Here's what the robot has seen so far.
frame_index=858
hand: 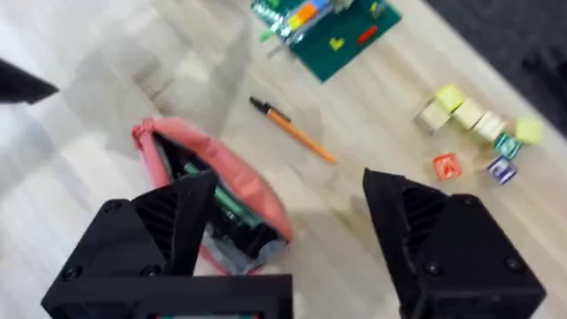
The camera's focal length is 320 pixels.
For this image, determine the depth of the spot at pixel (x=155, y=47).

About 46.9 centimeters.

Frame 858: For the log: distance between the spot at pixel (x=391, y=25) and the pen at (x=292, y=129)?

I'd say 21.7 centimeters.

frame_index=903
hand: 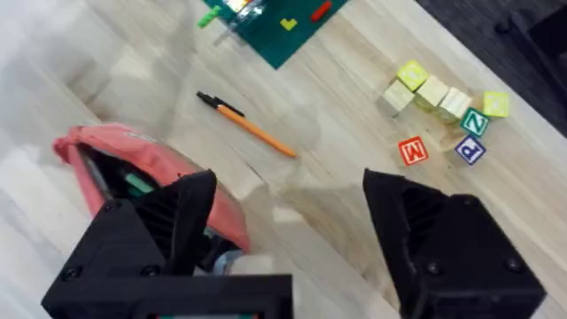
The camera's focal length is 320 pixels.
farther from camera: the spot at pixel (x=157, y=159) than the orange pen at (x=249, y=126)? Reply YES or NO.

NO

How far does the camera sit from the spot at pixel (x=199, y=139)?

The camera is 40.8 centimeters from the spot at pixel (x=199, y=139).

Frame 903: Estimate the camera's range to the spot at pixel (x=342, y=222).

Looks like 40.1 centimeters.

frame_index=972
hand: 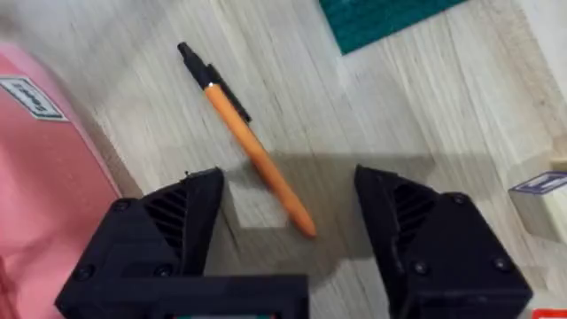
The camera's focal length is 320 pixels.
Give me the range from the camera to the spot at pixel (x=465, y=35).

I'd estimate 20.8 centimeters.

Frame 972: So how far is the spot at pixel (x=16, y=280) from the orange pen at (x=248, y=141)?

I'd say 12.7 centimeters.

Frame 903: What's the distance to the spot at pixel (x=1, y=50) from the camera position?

That's 41.3 centimeters.

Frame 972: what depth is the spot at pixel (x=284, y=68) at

That's 21.1 centimeters.

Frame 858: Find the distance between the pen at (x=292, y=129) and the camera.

Around 44.2 centimeters.

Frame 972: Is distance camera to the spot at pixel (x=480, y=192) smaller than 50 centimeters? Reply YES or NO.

YES

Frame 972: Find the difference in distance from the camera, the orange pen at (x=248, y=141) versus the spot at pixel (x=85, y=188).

3.6 centimeters, approximately.

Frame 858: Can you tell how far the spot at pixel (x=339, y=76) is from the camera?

Depth: 46.4 centimeters.

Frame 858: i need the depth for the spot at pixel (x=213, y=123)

It's 45.1 centimeters away.

